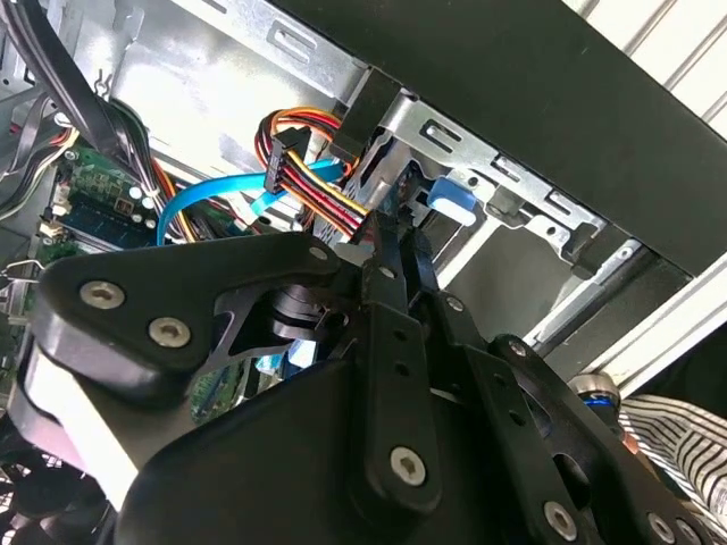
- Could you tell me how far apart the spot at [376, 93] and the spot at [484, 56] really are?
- 2.9 cm
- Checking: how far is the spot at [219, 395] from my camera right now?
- 36.3 cm
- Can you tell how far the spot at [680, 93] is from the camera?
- 29.3 cm
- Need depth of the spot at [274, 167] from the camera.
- 14.9 cm
